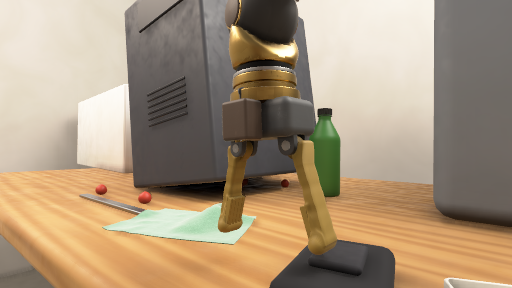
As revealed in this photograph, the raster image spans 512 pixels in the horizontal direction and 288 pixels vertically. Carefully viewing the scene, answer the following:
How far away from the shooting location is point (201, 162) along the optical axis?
660 millimetres

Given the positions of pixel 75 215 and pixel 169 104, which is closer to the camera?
pixel 75 215

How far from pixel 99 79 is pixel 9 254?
1.345m

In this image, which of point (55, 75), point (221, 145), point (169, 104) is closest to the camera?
point (221, 145)

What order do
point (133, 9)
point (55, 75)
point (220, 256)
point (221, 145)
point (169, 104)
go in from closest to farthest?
point (220, 256) → point (221, 145) → point (169, 104) → point (133, 9) → point (55, 75)

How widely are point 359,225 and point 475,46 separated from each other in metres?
0.367

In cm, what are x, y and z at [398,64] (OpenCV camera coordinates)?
(75.5, -42.1, 150.0)

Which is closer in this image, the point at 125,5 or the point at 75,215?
the point at 75,215

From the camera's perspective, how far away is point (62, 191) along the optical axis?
794mm

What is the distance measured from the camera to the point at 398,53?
4.923ft

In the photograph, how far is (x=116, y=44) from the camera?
92.79 inches

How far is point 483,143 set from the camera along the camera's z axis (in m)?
0.478

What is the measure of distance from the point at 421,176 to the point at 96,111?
1.799m

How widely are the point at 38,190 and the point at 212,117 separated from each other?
1.894 feet

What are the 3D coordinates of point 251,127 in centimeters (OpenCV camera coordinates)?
(-0.4, -1.4, 24.3)

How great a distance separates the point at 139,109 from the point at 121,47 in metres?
1.872

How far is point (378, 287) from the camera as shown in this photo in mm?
212

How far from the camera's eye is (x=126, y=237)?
0.404 meters

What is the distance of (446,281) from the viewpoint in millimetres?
221

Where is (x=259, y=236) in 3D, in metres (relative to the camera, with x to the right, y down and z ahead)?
(0.005, 0.136, 0.416)

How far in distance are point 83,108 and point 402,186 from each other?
1.878 m

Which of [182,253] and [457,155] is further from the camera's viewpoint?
[457,155]

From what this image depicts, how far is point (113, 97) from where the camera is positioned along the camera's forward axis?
1.425m
